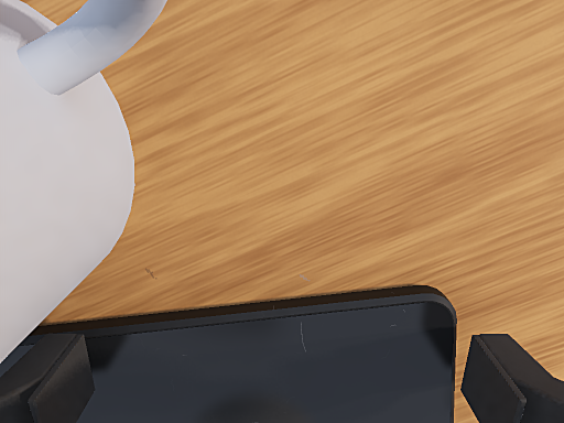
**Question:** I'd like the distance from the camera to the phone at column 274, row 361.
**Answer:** 11.7 cm.

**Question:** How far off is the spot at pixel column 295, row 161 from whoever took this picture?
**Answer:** 10.6 cm.

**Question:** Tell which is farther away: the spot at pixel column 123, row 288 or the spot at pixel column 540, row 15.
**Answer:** The spot at pixel column 123, row 288.

